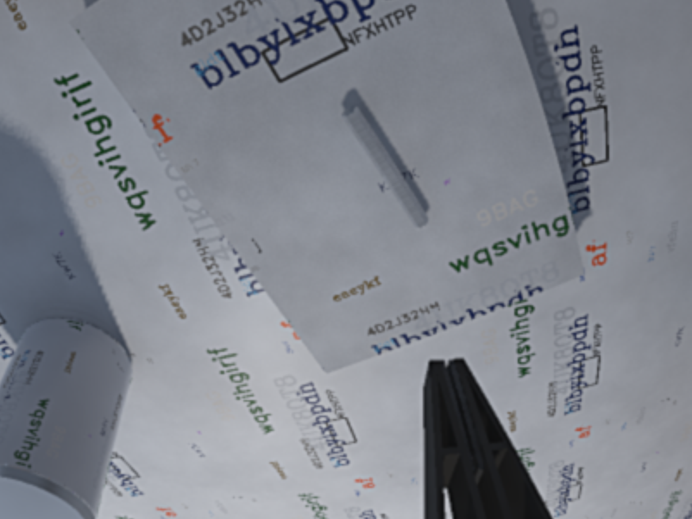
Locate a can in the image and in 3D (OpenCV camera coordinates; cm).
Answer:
[50,431], at (-13.9, 8.1, 23.3)

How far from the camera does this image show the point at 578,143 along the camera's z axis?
254 mm

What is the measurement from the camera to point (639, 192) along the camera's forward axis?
272mm

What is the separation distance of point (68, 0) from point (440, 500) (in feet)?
0.734

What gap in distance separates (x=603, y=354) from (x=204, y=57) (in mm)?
299

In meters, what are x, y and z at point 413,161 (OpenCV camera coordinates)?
(0.028, -0.041, 0.232)

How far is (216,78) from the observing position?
0.670ft

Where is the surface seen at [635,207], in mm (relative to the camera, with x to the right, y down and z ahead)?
(157, -29, 278)

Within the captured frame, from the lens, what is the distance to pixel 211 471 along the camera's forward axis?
0.394 meters

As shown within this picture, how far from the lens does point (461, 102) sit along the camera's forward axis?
0.714ft

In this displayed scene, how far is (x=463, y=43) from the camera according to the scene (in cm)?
20.3

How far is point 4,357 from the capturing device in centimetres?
31.3

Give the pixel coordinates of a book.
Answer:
(318,45)

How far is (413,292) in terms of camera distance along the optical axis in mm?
274

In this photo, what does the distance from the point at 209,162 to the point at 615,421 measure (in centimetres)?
35.4
